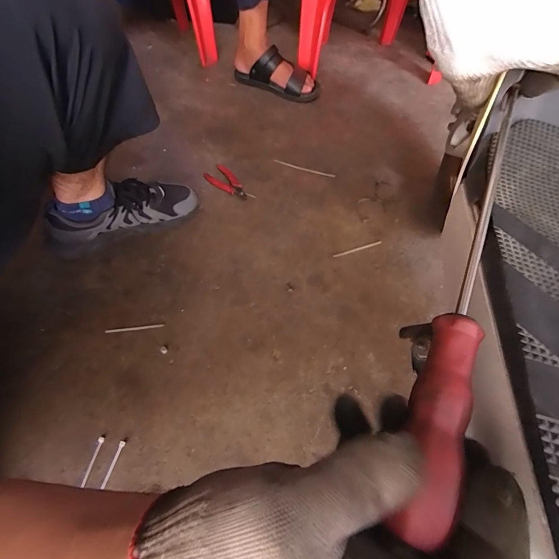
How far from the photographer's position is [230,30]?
1223 millimetres

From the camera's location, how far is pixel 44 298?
1.848ft

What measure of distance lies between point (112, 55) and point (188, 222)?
376mm

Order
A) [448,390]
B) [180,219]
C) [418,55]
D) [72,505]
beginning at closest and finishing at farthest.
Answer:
1. [448,390]
2. [72,505]
3. [180,219]
4. [418,55]

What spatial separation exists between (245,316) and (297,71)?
0.799m

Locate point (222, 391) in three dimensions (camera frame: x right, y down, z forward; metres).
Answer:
(-0.088, 0.171, 0.475)

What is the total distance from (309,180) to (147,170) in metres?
0.391

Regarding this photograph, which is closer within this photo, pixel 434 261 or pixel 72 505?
pixel 72 505

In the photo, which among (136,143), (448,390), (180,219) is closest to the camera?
(448,390)

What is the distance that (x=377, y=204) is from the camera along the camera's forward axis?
70.1cm

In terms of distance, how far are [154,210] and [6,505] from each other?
0.498m

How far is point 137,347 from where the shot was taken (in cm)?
50.2

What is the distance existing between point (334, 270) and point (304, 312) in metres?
0.110

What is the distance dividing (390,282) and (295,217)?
234 millimetres

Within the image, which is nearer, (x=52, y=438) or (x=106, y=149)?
(x=106, y=149)

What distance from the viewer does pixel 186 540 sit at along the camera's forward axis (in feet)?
0.371

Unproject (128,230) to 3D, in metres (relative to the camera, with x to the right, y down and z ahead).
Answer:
(-0.306, -0.099, 0.627)

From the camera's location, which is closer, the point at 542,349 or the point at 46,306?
the point at 542,349

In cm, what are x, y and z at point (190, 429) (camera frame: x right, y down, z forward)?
(-12.9, 21.8, 45.0)

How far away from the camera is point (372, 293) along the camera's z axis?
57.8 cm

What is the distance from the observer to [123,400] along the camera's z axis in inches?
18.10

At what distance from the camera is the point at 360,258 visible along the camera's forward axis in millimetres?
620

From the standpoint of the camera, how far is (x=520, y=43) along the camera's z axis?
18.6 cm
